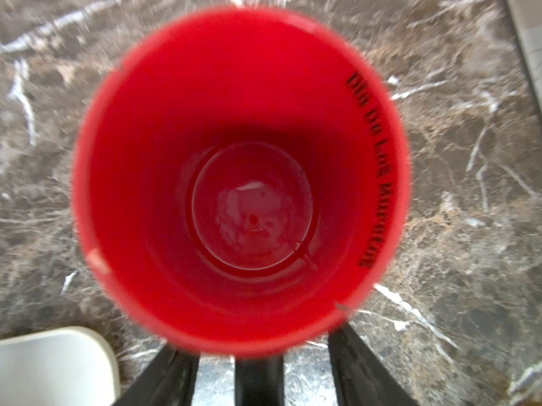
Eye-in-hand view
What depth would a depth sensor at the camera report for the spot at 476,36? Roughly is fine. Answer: Approximately 21 centimeters
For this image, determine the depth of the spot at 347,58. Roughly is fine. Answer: Approximately 8 centimeters
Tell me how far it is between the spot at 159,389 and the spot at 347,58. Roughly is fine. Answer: Approximately 11 centimeters
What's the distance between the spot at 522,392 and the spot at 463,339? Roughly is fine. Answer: Approximately 6 centimeters
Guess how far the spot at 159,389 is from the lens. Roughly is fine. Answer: Approximately 6 centimeters
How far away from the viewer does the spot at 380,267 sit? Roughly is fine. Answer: Approximately 7 centimeters
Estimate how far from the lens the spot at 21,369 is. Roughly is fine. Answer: Approximately 15 centimeters
